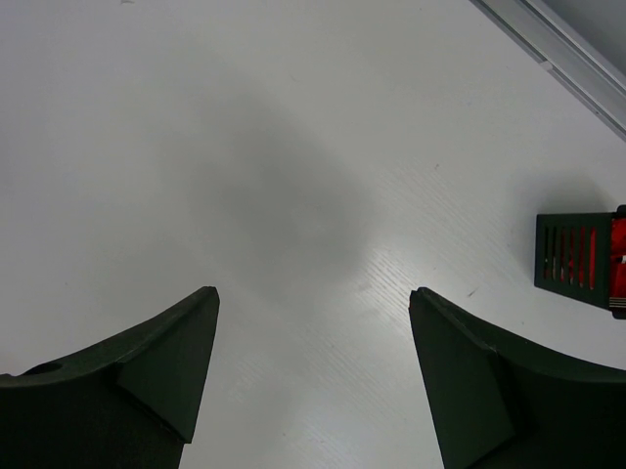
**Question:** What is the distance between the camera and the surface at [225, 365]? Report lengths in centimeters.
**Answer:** 40.6 centimeters

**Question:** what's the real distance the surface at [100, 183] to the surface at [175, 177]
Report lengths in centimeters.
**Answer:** 8.2 centimeters

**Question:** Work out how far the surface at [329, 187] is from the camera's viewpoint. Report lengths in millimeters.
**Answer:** 394 millimeters

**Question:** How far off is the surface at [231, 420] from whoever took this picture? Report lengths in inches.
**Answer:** 16.1 inches

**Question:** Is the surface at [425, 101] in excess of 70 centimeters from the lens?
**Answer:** no

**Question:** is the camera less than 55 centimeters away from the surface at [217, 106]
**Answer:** yes

